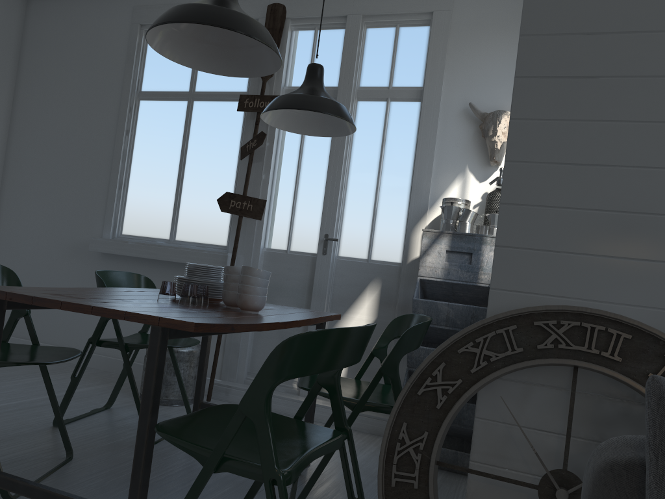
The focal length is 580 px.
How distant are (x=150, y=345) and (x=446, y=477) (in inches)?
90.1

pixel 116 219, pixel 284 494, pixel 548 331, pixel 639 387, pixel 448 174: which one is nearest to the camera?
pixel 284 494

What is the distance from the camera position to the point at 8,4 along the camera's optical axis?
19.3 ft

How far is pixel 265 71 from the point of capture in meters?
3.01

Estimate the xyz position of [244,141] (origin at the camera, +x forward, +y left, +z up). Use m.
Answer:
(5.05, 0.77, 1.04)

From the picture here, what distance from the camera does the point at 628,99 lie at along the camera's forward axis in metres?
1.88

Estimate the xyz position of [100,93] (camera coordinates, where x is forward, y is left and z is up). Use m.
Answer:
(5.65, 2.27, 1.64)

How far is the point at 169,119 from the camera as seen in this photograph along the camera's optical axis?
5.42 meters

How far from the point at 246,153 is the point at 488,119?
1990 millimetres

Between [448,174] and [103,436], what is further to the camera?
[448,174]

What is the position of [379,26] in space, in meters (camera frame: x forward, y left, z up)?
(4.76, -0.39, 1.93)

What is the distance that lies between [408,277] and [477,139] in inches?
46.2

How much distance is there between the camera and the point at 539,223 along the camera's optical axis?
6.38 ft

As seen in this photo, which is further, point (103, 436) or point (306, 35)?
point (306, 35)

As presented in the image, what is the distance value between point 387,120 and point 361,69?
1.67ft

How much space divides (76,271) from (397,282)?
3177 millimetres

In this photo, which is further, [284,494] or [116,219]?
[116,219]

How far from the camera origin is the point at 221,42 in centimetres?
300

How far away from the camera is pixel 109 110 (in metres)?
5.60

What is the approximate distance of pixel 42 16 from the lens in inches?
236

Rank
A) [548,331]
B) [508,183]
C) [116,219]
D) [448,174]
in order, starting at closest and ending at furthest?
[548,331] < [508,183] < [448,174] < [116,219]

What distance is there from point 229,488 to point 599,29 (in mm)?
2595

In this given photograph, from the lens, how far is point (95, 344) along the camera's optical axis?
3522mm
